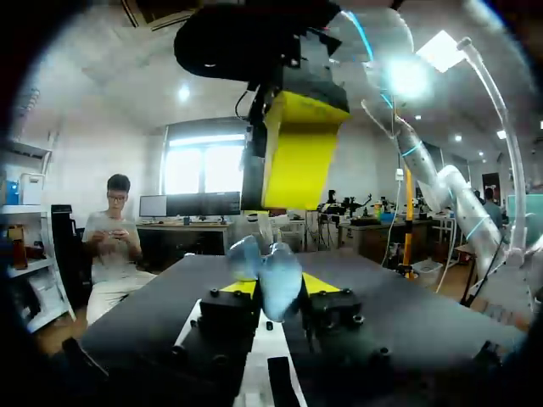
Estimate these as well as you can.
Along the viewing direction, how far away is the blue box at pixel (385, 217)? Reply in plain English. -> 67.5 in from the camera.
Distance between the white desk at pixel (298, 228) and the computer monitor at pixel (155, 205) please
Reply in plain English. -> That's roughly 86.2 in.
